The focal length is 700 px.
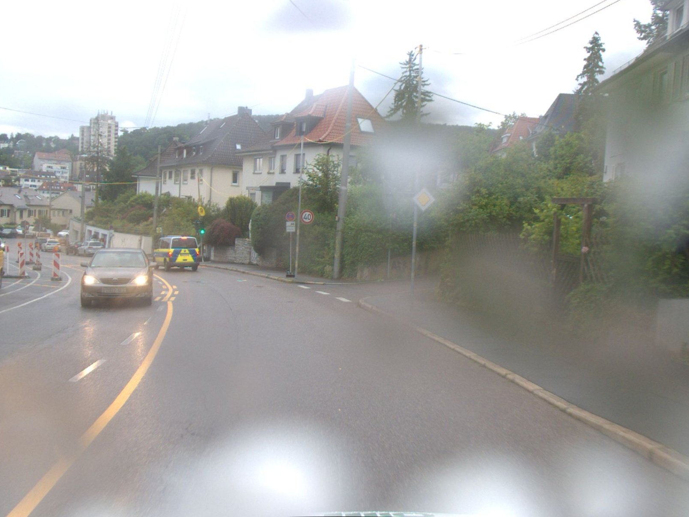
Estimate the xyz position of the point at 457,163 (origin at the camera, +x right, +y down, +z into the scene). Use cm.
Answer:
(356, -285, 2184)

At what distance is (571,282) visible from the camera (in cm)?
1436

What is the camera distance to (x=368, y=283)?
2772 cm

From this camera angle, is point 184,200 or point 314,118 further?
point 184,200

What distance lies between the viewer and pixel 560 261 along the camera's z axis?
14156 millimetres

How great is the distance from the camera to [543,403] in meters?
7.22

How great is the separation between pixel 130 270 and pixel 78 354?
8.95m

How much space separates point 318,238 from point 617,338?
25918mm

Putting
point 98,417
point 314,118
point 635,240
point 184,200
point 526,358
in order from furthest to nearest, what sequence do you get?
point 184,200 > point 314,118 > point 635,240 > point 526,358 > point 98,417

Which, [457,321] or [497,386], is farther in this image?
[457,321]

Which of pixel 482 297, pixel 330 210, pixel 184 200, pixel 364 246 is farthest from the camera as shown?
pixel 184 200

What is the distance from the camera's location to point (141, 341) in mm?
11443

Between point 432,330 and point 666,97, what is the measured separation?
1501 centimetres

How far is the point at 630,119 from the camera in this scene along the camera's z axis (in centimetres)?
2693

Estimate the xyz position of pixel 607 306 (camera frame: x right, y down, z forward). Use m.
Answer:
(4.38, 0.76, 11.60)

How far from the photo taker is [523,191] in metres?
21.1

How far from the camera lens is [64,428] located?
6001mm

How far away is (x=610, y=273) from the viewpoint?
12.1 m

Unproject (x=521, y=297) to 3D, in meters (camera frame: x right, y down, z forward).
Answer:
(3.90, 0.83, 15.38)

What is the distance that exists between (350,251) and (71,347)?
67.4 feet

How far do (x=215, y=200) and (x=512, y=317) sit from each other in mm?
57338

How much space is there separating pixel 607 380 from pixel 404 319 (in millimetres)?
6770

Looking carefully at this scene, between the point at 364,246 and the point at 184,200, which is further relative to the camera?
the point at 184,200
